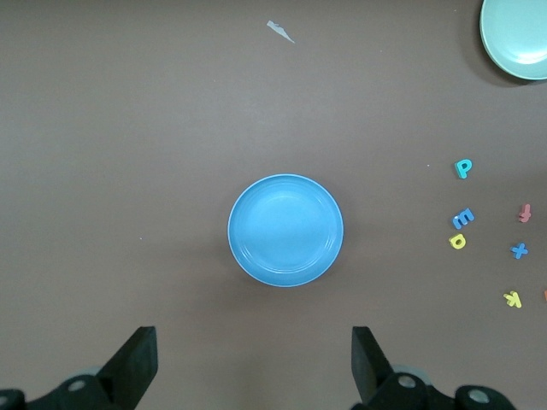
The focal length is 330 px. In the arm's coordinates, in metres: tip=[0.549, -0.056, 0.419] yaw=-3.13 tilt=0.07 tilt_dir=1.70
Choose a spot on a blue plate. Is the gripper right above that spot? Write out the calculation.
Blue plate: pixel (285, 225)
Spot straight below the gripper: (268, 206)
Gap right in the picture ~ 0.030 m
Gap up in the picture ~ -0.035 m
Picture right, in the arm's axes = (cos(yaw), sin(yaw)) = (cos(-3.13), sin(-3.13)) = (-1.000, -0.012)
Picture up, in the arm's axes = (-sin(yaw), cos(yaw)) = (0.012, -1.000)
Move = gap right * picture right + gap up * picture up = 0.030 * (-1.000, -0.012) + (-0.035) * (0.012, -1.000) = (-0.030, 0.035) m
Target = tip + move = (0.549, -0.056) + (-0.030, 0.035) = (0.519, -0.021) m
Length of the move = sqrt((-0.030)**2 + 0.035**2) = 0.046 m
Lined up (within 0.02 m)? 0.046 >= 0.02, so no
